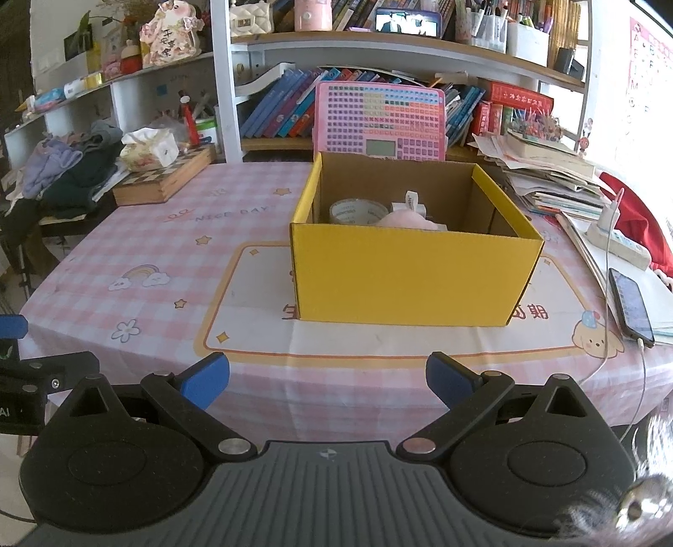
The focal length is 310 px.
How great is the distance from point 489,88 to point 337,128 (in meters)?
0.45

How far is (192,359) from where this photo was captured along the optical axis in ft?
0.96

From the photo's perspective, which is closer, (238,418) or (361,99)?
(238,418)

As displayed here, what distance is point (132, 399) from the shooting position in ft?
0.24

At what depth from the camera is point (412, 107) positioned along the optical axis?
65.2 centimetres

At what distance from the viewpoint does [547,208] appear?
0.53m

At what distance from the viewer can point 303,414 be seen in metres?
0.30

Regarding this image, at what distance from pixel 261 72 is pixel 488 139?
0.70m

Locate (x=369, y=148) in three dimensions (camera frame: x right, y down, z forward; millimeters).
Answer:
(102, -310, 690)

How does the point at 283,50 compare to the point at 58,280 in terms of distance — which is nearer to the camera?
the point at 58,280

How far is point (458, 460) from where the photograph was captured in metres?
0.05

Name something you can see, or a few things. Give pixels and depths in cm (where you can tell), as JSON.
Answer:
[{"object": "box", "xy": [403, 282], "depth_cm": 28.8}, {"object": "phone", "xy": [631, 304]}]

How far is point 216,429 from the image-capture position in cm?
6.1

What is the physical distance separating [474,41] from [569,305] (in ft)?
1.94

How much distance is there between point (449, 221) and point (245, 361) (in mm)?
365

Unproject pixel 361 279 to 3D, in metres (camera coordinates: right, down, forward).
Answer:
(0.033, -0.001, 0.291)

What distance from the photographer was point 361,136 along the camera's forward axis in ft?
2.24

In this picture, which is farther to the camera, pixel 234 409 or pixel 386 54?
pixel 386 54
